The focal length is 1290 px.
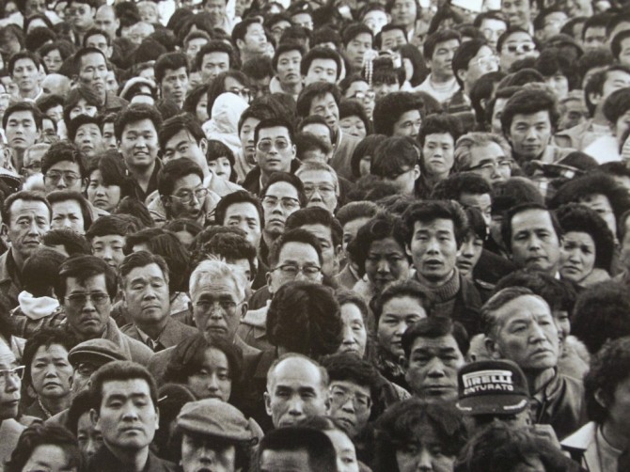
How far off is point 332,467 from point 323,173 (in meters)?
3.05

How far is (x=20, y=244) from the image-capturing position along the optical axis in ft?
22.0

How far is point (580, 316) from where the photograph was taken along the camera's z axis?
18.0 feet

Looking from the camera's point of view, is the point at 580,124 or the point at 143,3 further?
the point at 143,3

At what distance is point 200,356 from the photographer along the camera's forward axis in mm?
5188

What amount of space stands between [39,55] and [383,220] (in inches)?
201

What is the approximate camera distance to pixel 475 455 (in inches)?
170

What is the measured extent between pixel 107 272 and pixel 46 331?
17.4 inches

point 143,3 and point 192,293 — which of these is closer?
point 192,293

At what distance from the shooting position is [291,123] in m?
7.74

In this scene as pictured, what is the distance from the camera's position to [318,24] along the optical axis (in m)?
11.6

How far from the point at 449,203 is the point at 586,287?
754 mm

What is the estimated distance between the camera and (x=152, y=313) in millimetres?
5809

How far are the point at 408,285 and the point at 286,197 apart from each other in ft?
4.80

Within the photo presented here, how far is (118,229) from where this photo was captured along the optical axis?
6543mm

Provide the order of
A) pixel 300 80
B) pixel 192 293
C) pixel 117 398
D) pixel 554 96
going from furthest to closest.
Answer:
pixel 300 80 → pixel 554 96 → pixel 192 293 → pixel 117 398

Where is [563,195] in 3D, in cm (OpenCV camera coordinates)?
(131, -22, 681)

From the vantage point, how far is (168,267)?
618 centimetres

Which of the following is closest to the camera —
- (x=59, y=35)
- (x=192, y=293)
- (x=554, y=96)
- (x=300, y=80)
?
(x=192, y=293)

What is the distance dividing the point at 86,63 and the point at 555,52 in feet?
11.5

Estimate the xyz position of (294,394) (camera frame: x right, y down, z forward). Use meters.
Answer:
(-0.08, 0.60, 4.92)

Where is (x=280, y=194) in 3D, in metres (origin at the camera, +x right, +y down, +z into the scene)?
(-0.19, -0.23, 6.97)

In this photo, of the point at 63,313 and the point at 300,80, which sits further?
the point at 300,80
